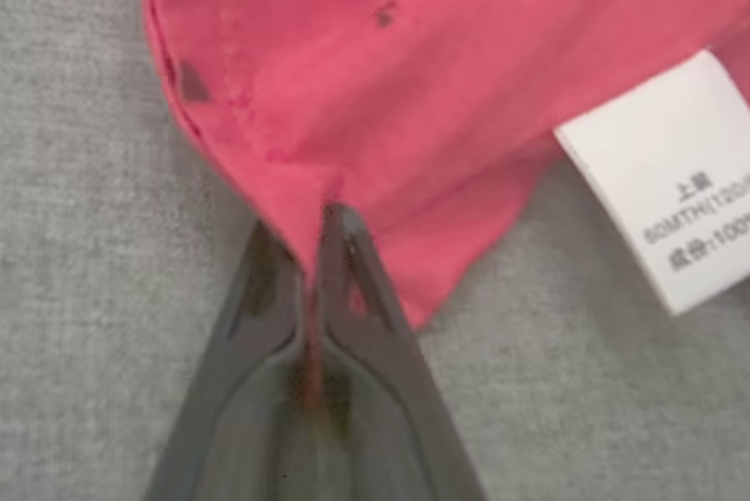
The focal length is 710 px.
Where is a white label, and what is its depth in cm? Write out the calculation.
Pixel: (672, 150)
Edges: (634, 89), (746, 277)
Size in pixels = sqrt((746 - 634)^2 + (277 - 89)^2) = 219 px
Physical size: about 3.2 cm
Distance = focal length * physical size / size in pixels = 710 * 3.2 / 219 = 10.4 cm
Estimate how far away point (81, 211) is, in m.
0.091
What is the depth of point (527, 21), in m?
0.105
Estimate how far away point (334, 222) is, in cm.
9.3
